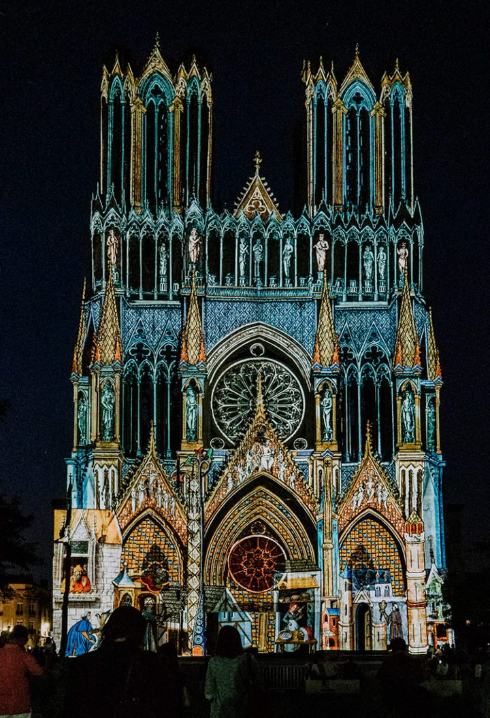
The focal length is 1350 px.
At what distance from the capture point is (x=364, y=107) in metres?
58.8

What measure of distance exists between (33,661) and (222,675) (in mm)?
1758

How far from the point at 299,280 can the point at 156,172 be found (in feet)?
24.9

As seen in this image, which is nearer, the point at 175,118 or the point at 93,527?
the point at 93,527

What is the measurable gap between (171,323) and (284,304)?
477 centimetres

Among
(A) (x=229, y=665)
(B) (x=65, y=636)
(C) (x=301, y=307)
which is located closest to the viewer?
(A) (x=229, y=665)

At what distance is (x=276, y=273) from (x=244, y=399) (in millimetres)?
5584

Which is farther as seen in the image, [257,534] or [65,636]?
[257,534]

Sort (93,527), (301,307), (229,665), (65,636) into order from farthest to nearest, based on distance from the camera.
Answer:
1. (301,307)
2. (93,527)
3. (65,636)
4. (229,665)

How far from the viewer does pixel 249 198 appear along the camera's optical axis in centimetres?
5853

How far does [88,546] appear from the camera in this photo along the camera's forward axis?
4747 cm

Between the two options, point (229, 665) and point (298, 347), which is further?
point (298, 347)

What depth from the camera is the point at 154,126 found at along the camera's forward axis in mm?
57781

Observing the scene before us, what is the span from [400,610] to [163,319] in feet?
49.8

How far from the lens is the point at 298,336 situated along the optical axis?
56.0 metres

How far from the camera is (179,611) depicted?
49969 millimetres

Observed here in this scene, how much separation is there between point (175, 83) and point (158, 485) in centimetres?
1768

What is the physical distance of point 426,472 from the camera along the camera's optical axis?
177 feet

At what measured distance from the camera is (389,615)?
5197cm

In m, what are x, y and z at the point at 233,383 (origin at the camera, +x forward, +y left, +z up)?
(56.12, 0.49, -1.03)

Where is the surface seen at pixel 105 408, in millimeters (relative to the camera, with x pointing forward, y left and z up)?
(53156, 5500, -1967)

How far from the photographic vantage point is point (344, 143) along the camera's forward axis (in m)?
57.9

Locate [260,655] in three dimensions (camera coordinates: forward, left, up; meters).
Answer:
(44.09, -0.50, -9.69)
